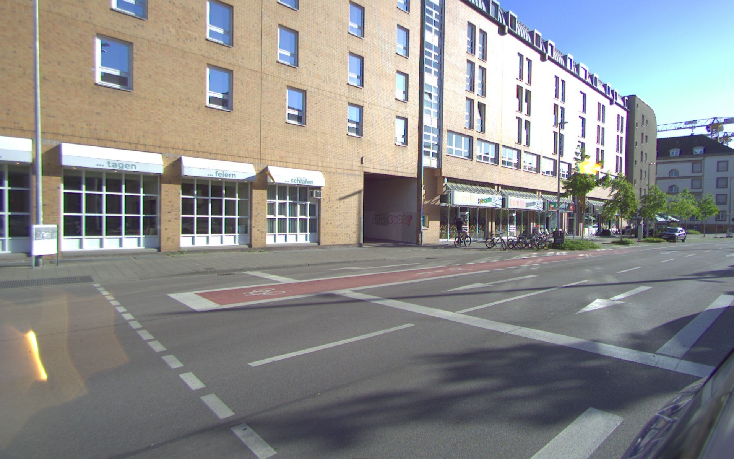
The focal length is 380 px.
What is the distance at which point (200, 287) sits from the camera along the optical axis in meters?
9.08

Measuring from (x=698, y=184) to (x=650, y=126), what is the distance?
30.0 m

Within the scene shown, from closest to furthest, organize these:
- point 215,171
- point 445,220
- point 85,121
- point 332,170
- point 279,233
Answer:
point 85,121, point 215,171, point 279,233, point 332,170, point 445,220

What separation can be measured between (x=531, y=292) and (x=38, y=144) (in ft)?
51.8

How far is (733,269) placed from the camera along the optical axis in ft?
43.0

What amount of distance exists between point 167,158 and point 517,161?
29.6m

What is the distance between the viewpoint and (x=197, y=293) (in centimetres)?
821

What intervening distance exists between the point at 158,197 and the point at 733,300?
17732mm

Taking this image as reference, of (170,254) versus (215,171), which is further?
(215,171)

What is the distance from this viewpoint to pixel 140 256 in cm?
1423

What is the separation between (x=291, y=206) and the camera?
19531 mm

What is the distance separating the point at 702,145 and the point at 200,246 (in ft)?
322

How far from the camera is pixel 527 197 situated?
3406 cm

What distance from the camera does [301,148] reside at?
19.4 meters

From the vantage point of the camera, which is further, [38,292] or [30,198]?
[30,198]

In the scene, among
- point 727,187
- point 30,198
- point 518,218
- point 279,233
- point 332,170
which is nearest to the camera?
point 30,198

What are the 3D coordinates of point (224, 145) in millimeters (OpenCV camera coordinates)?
(-6072, -3391, 16816)

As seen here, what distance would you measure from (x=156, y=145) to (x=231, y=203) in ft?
16.6

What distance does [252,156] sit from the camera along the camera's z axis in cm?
1764

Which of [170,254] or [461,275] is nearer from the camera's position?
[461,275]

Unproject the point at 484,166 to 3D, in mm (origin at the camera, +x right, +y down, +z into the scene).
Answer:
(9786, -4542, 30398)

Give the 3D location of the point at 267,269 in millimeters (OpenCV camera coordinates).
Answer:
(-3139, 1430, 12582)

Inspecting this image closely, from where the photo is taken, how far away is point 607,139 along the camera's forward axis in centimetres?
4873
